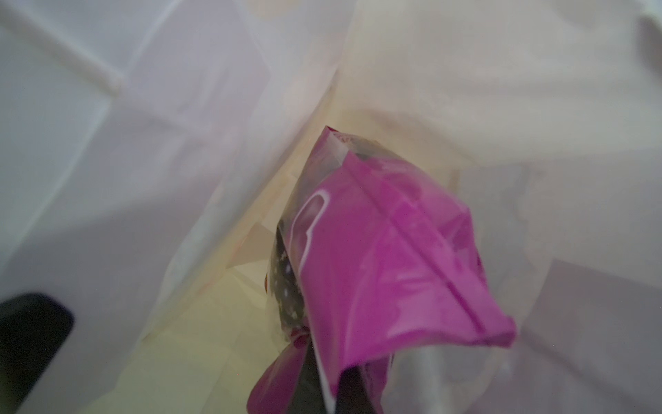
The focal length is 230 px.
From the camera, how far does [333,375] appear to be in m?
0.07

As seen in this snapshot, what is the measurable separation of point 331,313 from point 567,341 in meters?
0.27

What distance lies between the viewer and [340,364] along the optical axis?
0.07 m

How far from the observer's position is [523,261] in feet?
0.78

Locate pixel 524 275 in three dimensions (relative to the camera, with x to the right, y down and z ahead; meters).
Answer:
(0.201, 0.069, 0.234)

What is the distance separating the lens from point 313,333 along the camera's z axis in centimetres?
7.8

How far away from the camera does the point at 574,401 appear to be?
197 millimetres

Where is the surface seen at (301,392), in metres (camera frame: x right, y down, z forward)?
(-0.006, 0.047, 0.061)

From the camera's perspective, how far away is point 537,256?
23.5 centimetres

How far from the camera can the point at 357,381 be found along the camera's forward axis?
0.212 ft

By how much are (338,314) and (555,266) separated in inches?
10.75

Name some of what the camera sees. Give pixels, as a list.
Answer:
- purple grape packet (387, 257)

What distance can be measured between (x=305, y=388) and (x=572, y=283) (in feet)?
0.94

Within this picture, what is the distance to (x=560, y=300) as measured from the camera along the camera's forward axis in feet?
0.72
